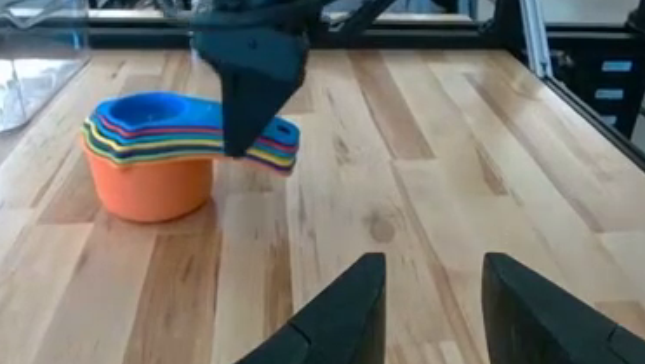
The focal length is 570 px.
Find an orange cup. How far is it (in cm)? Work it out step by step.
Position in the image: (148, 192)
Opposite edges: (94, 181), (211, 194)
Apparent size = √((211 - 94)² + (194 - 181)²) = 118 px
Actual size ≈ 7.8 cm
Distance from the camera = focal length × actual size / apparent size = 570 × 7.8 / 118 = 37.7 cm
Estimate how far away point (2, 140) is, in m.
0.485
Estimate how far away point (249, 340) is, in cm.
31.0
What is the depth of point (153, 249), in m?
0.370
